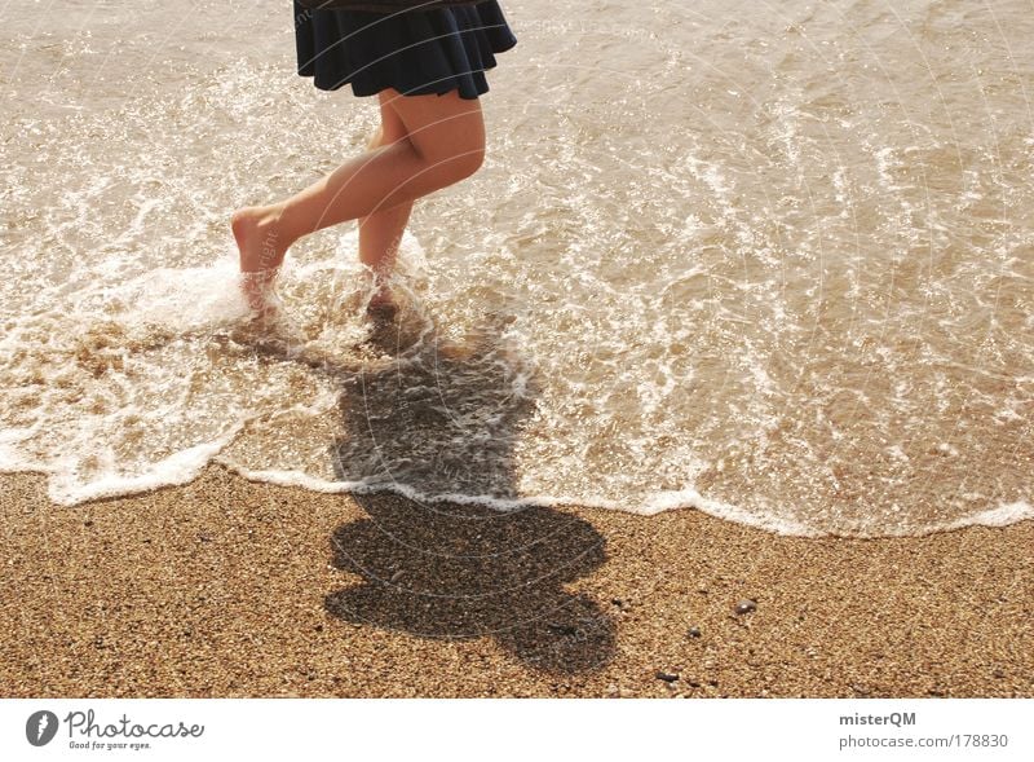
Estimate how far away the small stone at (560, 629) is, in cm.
273.6
